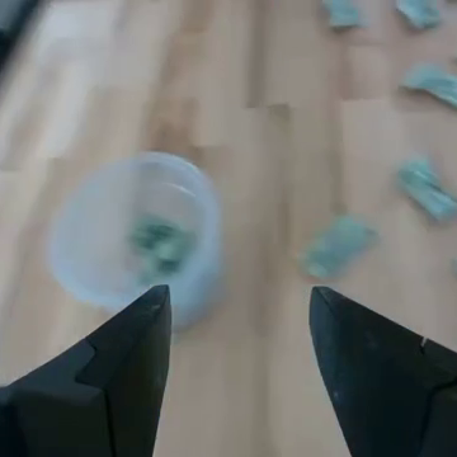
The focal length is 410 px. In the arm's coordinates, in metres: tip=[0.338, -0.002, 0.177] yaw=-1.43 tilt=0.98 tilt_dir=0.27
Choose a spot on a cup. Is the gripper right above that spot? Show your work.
Cup: at (136, 231)
Where the gripper would land: (275, 426)
Error right in the image ≈ -0.088 m
Error up in the image ≈ 0.132 m
Image right, in the arm's axes = (cos(yaw), sin(yaw)) = (cos(-1.43), sin(-1.43)) = (0.140, -0.990)
Image up, in the arm's axes = (-sin(yaw), cos(yaw)) = (0.990, 0.140)
Move = error right × image right + error up × image up = -0.088 × (0.140, -0.990) + 0.132 × (0.990, 0.140) = (0.118, 0.106) m
Target = tip + move = (0.338, -0.002) + (0.118, 0.106) = (0.456, 0.104) m
Distance to move = √(0.118² + 0.106²) = 0.159 m
Lined up (within 0.02 m)? 0.159 ≥ 0.02, so no
